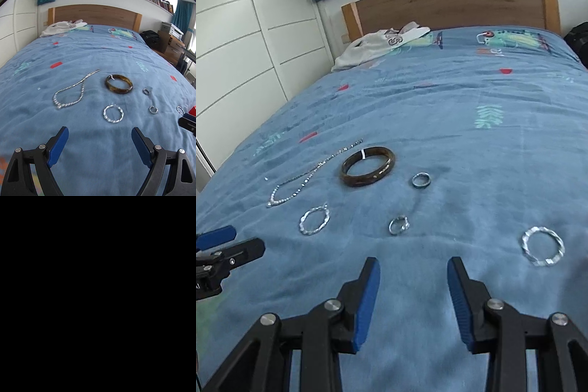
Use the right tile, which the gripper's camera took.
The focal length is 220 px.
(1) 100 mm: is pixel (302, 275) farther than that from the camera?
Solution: yes
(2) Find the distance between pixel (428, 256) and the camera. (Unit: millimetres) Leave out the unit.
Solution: 173
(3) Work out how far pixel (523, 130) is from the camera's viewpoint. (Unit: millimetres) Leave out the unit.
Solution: 274
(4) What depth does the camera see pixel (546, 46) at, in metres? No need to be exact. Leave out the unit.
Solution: 0.70
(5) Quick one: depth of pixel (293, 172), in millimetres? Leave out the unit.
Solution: 347
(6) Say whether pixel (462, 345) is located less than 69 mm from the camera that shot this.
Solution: no
